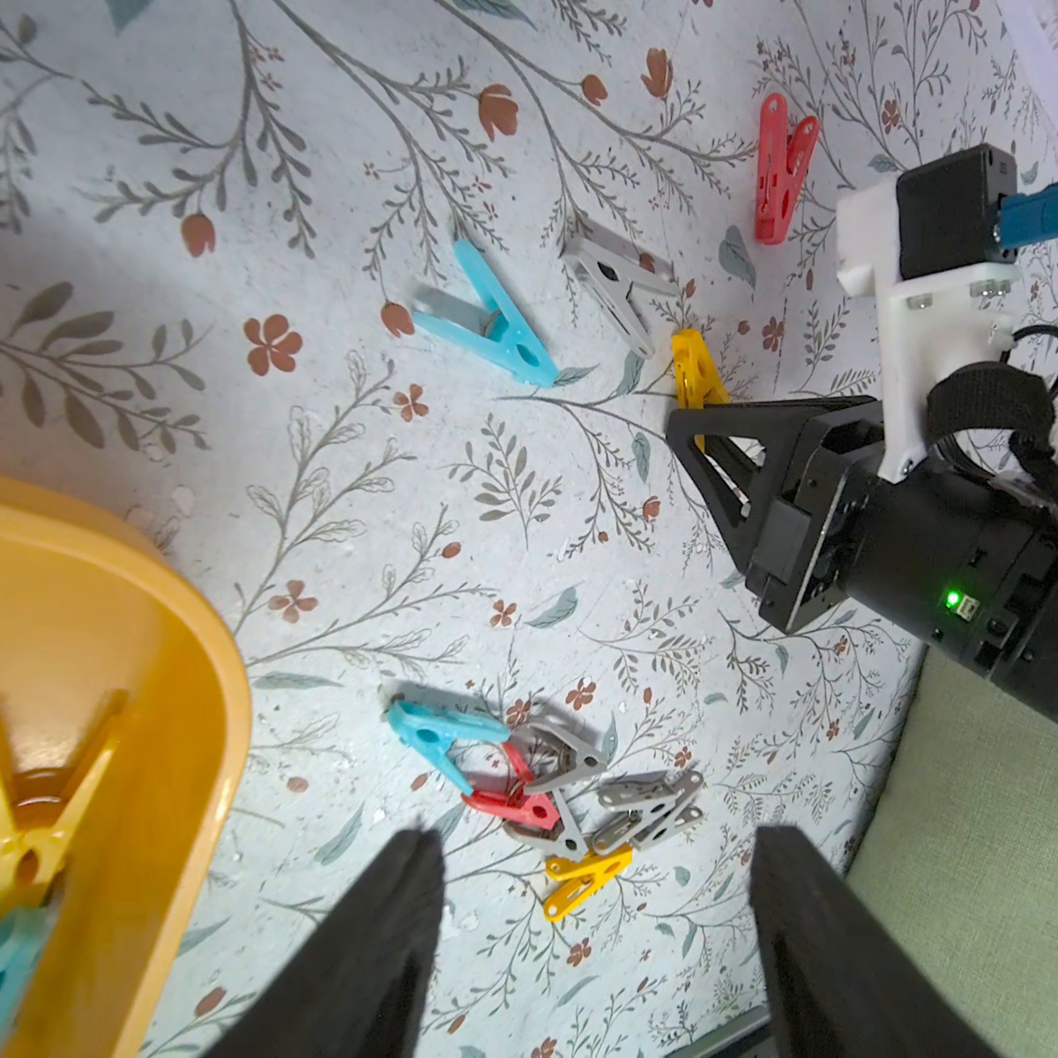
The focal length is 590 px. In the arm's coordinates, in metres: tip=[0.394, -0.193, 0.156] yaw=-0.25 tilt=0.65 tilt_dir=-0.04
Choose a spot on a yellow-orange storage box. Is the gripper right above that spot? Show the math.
Yellow-orange storage box: at (219, 659)
Going straight down, the gripper lands at: (354, 551)
Gap right in the picture ≈ -0.045 m
Gap up in the picture ≈ 0.008 m (measured parallel to the ground, though from here the point appears below the landing spot)
Picture right, in the arm's axes = (cos(yaw), sin(yaw)) = (cos(-0.25), sin(-0.25)) = (0.969, -0.247)
Picture up, in the arm's axes = (-sin(yaw), cos(yaw)) = (0.247, 0.969)
Move = gap right × picture right + gap up × picture up = -0.045 × (0.969, -0.247) + 0.008 × (0.247, 0.969) = (-0.042, 0.019) m
Goal = tip + move = (0.394, -0.193) + (-0.042, 0.019) = (0.352, -0.174) m
Distance to move = √((-0.042)² + 0.019²) = 0.046 m
Lined up (within 0.02 m)? 0.046 ≥ 0.02, so no
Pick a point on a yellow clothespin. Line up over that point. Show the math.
Yellow clothespin: at (695, 368)
Going straight down, the gripper lands at: (354, 551)
Gap right in the picture ≈ 0.160 m
Gap up in the picture ≈ 0.051 m
Picture right, in the arm's axes = (cos(yaw), sin(yaw)) = (cos(-0.25), sin(-0.25)) = (0.969, -0.247)
Picture up, in the arm's axes = (-sin(yaw), cos(yaw)) = (0.247, 0.969)
Move = gap right × picture right + gap up × picture up = 0.160 × (0.969, -0.247) + 0.051 × (0.247, 0.969) = (0.168, 0.010) m
Goal = tip + move = (0.394, -0.193) + (0.168, 0.010) = (0.562, -0.183) m
Distance to move = √(0.168² + 0.010²) = 0.168 m
Lined up already (within 0.02 m)? 0.168 ≥ 0.02, so no
